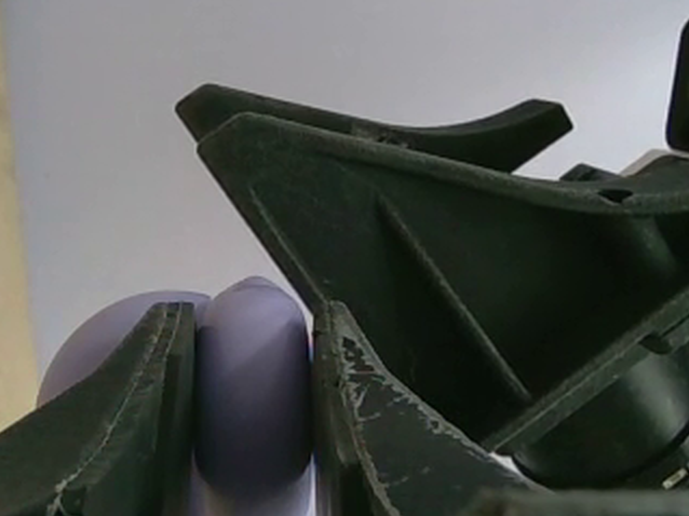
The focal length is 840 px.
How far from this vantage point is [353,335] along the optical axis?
0.415ft

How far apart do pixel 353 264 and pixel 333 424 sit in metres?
0.069

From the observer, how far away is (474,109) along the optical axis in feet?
2.689

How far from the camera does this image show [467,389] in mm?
174

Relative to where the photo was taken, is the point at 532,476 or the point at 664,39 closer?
the point at 532,476

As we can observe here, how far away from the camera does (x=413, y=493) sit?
74mm

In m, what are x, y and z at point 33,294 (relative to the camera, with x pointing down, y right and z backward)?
(0.033, -0.280, -0.747)

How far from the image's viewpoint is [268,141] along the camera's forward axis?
16.0 cm

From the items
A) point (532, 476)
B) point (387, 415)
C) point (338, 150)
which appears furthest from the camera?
point (532, 476)

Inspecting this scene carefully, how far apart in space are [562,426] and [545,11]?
0.702 m

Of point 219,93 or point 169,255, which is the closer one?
point 219,93

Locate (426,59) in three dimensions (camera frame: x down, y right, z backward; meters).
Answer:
(-0.196, 0.080, -0.818)

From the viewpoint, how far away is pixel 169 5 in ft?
2.603

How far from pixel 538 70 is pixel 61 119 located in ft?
1.529

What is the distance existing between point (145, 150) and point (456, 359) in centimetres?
64.8

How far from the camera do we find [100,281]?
756 mm

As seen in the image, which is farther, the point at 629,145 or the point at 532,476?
the point at 629,145

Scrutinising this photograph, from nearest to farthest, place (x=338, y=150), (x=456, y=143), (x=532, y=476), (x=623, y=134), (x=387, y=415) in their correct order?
(x=387, y=415) → (x=338, y=150) → (x=532, y=476) → (x=456, y=143) → (x=623, y=134)

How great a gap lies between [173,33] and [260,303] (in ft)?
2.305

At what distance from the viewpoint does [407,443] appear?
0.289 ft

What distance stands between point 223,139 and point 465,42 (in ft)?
2.324

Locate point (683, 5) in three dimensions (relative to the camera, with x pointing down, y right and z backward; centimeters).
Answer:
(-25.9, 34.7, -85.5)

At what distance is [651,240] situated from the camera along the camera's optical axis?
0.557ft
